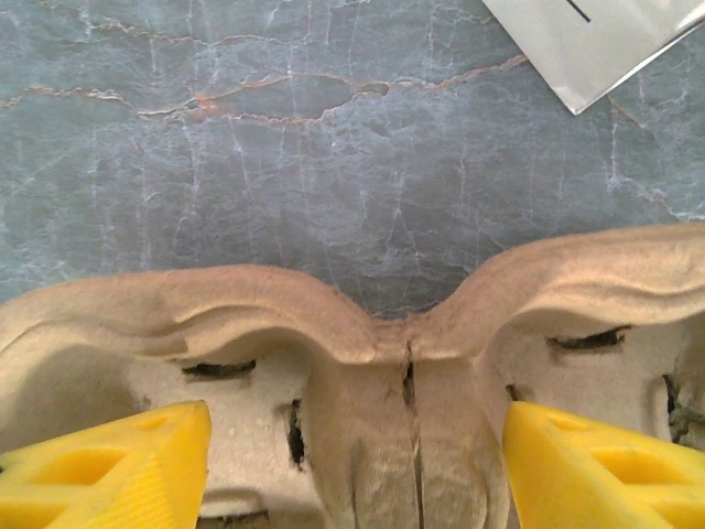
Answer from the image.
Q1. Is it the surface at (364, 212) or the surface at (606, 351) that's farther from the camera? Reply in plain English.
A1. The surface at (364, 212), by depth.

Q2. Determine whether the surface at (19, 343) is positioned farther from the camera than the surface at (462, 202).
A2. No.

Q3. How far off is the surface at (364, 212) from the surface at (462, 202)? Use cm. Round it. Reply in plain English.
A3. Roughly 4 cm in a straight line.

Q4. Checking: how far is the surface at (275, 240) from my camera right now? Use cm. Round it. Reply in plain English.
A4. The surface at (275, 240) sits about 16 cm away.

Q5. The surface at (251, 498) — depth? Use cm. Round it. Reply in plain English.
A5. 13 cm.

